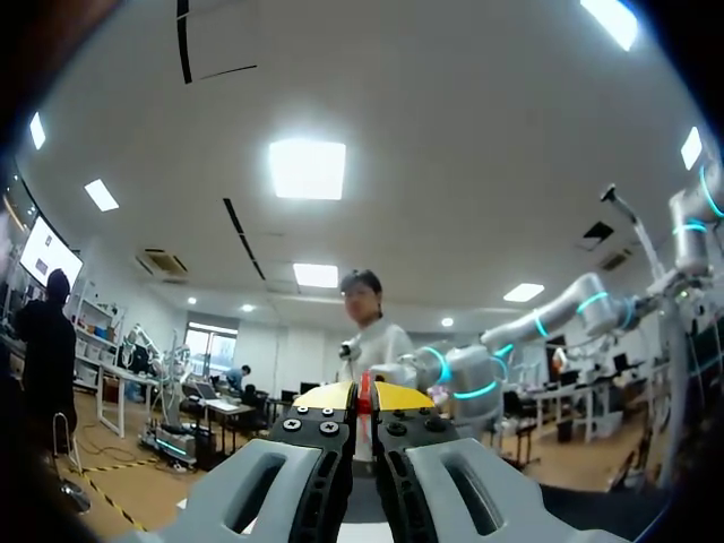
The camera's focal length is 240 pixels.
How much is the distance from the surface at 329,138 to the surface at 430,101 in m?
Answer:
0.76
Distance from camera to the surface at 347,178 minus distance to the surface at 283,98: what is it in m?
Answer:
0.68
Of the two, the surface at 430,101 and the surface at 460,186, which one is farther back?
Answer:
surface at 460,186
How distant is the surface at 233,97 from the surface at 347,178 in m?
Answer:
1.14
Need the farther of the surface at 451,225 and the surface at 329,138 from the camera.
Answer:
surface at 451,225
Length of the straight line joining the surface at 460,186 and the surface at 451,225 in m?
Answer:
0.54
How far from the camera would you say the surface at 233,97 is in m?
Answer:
1.08
